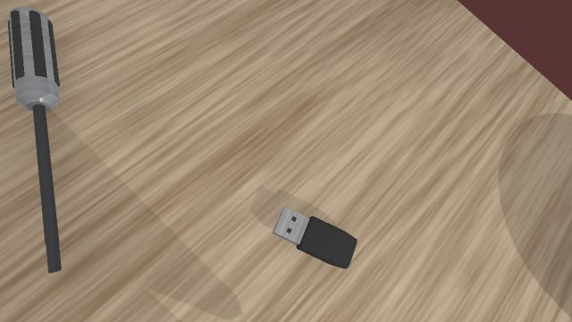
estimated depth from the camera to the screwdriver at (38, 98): 12.1 cm
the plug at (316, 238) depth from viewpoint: 12.5 cm
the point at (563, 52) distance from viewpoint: 120.6 cm
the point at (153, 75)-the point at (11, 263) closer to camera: The point at (11, 263)
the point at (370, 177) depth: 15.0 cm
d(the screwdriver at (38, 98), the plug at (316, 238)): 12.4 cm
